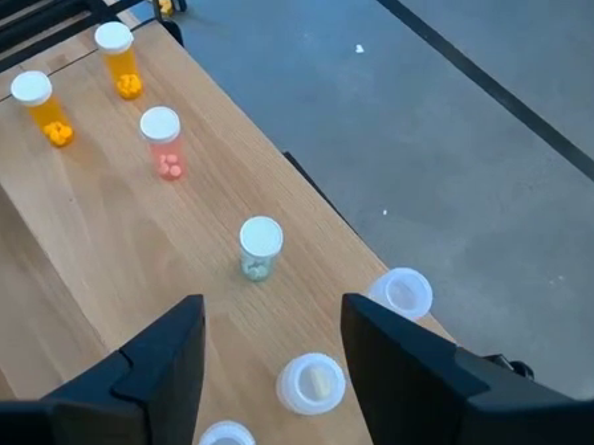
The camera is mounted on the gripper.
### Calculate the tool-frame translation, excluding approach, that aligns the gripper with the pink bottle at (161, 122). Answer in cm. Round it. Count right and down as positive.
(-6, -3)

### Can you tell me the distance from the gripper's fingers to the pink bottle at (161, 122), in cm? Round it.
21

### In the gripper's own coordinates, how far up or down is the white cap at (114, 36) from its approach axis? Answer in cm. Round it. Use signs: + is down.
-8

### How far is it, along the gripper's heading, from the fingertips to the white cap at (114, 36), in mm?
253

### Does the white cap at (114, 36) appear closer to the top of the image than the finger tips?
yes

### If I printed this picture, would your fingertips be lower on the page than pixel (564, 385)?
no

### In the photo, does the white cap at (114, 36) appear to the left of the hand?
yes

